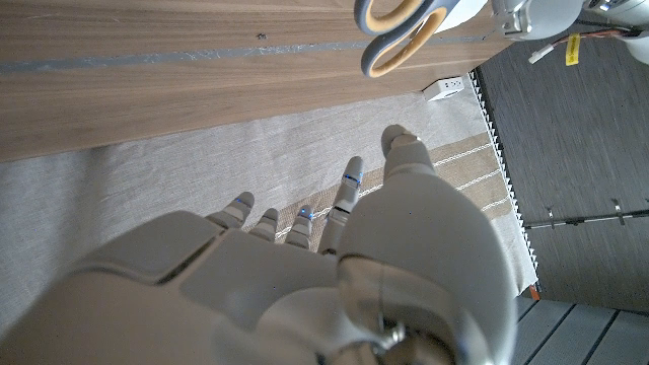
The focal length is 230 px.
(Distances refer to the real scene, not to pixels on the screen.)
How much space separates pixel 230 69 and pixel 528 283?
4.129 ft

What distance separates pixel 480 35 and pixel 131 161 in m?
0.90

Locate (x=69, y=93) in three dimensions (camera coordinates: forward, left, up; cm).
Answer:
(31.5, 36.3, 12.5)

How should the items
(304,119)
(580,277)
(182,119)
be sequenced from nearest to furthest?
1. (182,119)
2. (304,119)
3. (580,277)

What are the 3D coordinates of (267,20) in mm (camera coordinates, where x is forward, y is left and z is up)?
(313, 85, 218)

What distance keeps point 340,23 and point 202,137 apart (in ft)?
1.32

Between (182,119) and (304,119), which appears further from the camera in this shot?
(304,119)

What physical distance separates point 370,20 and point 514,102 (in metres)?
1.97

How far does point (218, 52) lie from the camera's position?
337mm

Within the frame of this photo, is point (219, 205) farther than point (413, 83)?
No

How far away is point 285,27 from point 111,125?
366mm

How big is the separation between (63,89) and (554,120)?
215.8 cm

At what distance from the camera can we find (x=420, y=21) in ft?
0.51

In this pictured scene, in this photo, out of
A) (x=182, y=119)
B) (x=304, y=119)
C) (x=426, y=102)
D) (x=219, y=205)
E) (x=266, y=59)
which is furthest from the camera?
(x=426, y=102)

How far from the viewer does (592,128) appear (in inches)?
52.45

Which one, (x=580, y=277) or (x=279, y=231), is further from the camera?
(x=580, y=277)

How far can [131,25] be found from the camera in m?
0.26

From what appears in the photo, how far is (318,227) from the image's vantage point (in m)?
0.64

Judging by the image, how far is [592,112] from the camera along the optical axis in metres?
1.32

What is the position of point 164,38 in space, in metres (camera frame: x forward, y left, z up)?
(0.286, 0.208, 0.179)

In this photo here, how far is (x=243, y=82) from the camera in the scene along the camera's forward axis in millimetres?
432

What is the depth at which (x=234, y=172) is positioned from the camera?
0.57m

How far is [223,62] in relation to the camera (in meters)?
0.36
